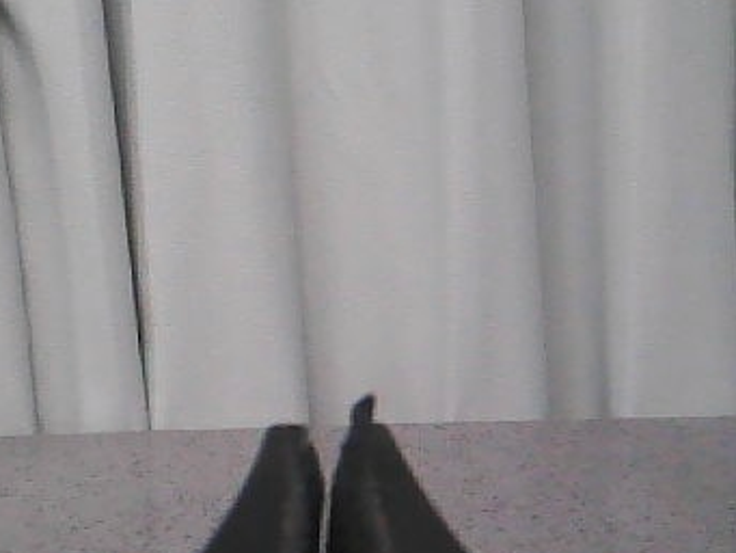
I need the actual distance from point x=581, y=139 to point x=475, y=262, not the on-screen one. Report lengths in inches.
4.3 inches
Estimate, in the real 3D scene, the distance from point x=357, y=96 to point x=689, y=392. Report lengths in inches.
11.7 inches
what is distance of point x=357, y=96 to the camera
Report lengths in inches.
27.4 inches from the camera.
Let me know the depth of point x=225, y=450. Report lengths in inches.
The depth is 26.3 inches.
From this vantage point, how far off is point x=689, y=392 in inches?
Roughly 28.7 inches from the viewpoint.
From where this photo was taken, how far away is point x=475, y=262 in inches?
26.9 inches.
In this picture, how far from the camera is point x=581, y=139 in inches?
That's 27.5 inches.
